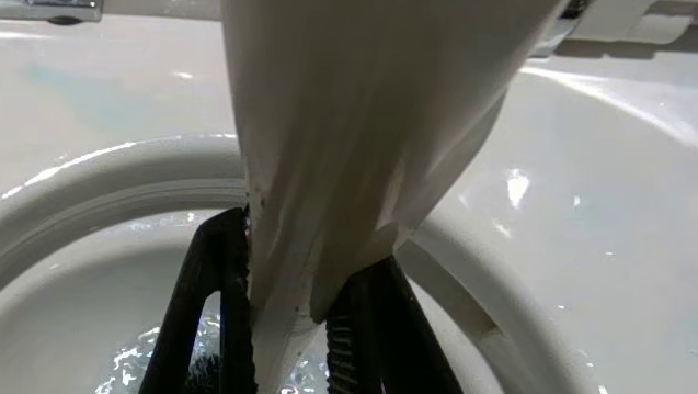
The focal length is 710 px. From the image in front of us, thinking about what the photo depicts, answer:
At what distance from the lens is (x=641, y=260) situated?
0.913 ft

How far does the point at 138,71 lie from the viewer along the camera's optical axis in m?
0.26

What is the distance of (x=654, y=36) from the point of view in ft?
0.95

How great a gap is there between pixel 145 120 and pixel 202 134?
0.85 inches

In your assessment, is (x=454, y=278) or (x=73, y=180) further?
(x=454, y=278)

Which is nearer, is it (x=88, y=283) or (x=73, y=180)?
(x=73, y=180)

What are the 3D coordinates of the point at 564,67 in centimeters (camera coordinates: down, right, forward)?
(-4.8, 8.0, 29.6)

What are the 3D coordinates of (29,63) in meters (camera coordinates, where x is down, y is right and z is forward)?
(-0.050, -0.118, 0.250)

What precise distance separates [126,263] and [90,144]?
0.267ft

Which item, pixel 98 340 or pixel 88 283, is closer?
pixel 88 283

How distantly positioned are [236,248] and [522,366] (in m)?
0.21

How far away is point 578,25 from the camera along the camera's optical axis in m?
0.28

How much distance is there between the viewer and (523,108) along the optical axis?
28.8cm

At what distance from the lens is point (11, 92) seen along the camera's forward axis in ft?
0.81

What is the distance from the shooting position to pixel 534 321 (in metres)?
0.27

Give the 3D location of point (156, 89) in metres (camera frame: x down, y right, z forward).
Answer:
(-0.040, -0.072, 0.259)

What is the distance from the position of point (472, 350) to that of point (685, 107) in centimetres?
12.7

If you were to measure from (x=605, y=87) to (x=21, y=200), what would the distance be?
0.732ft

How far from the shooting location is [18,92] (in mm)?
246

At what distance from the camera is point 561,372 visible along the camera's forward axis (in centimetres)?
26.5

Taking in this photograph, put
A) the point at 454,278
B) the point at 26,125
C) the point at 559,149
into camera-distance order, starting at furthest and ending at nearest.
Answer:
the point at 454,278 → the point at 559,149 → the point at 26,125

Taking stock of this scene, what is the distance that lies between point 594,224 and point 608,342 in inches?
1.70

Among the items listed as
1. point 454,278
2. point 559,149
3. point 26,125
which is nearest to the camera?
point 26,125
